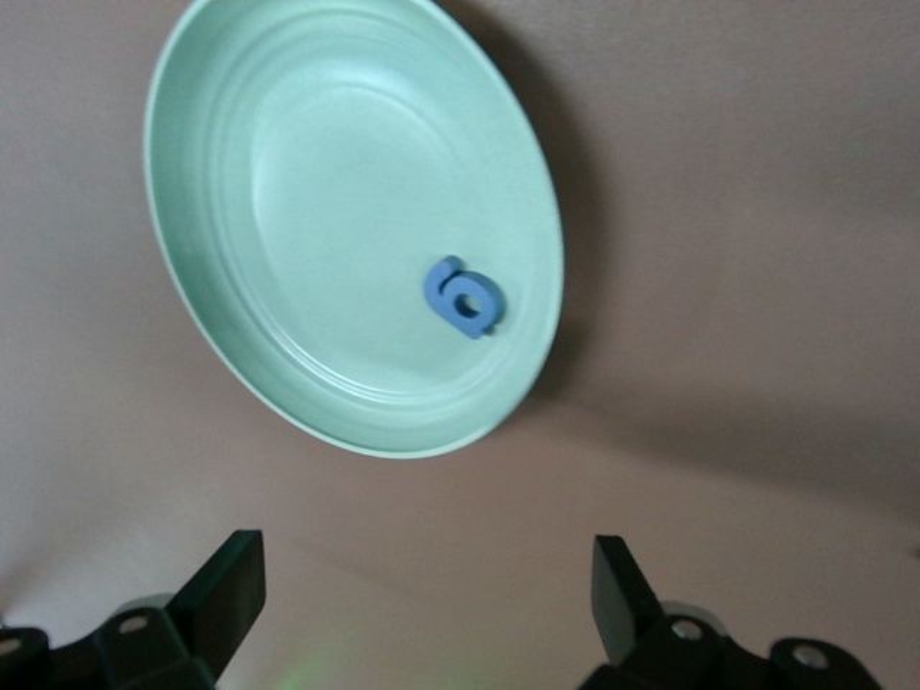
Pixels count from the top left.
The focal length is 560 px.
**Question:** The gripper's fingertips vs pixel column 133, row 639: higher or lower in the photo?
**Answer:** higher

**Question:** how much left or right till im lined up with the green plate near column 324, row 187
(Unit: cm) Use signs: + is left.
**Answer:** 5.1

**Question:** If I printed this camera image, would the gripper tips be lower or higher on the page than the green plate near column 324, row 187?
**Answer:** lower

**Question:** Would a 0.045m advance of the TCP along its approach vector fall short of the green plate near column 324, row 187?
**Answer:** yes

